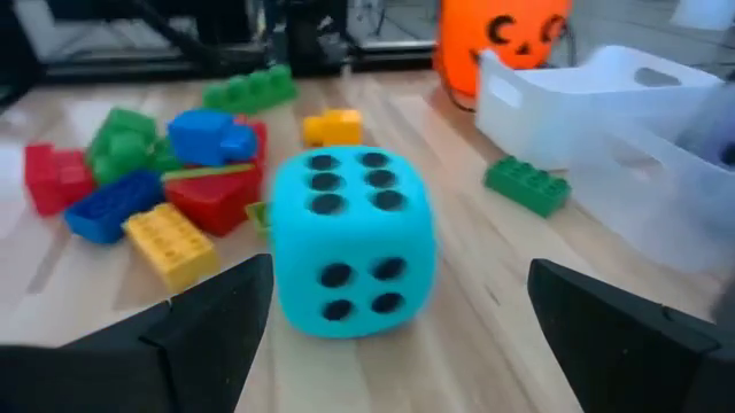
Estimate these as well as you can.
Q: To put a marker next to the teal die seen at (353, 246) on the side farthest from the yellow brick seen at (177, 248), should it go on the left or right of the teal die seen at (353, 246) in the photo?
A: Right
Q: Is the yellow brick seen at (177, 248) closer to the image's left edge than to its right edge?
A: Yes
